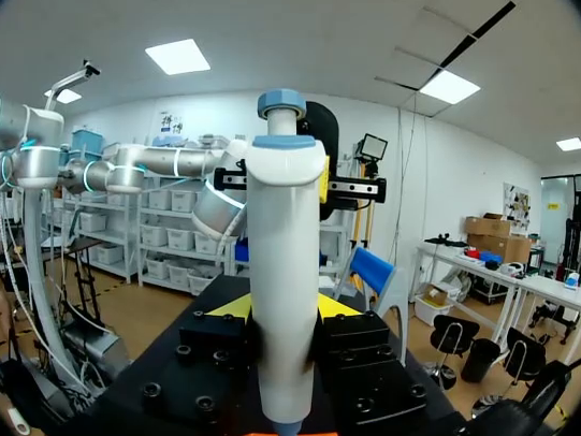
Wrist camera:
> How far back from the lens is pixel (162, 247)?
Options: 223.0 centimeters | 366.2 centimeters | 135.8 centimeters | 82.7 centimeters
223.0 centimeters
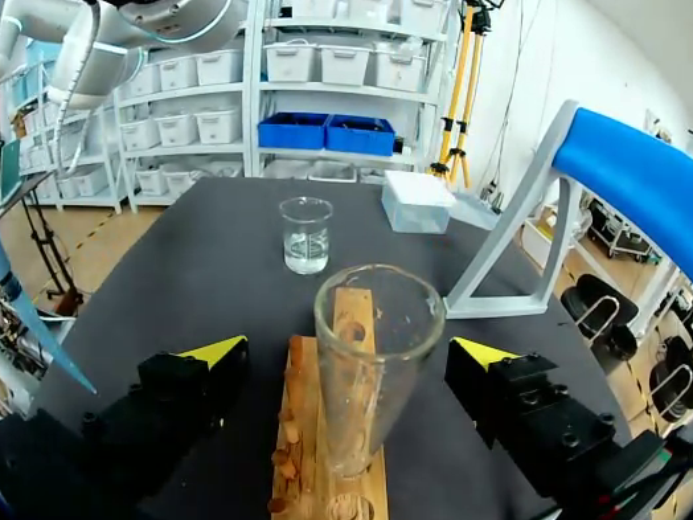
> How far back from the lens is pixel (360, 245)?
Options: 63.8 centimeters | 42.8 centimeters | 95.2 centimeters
42.8 centimeters
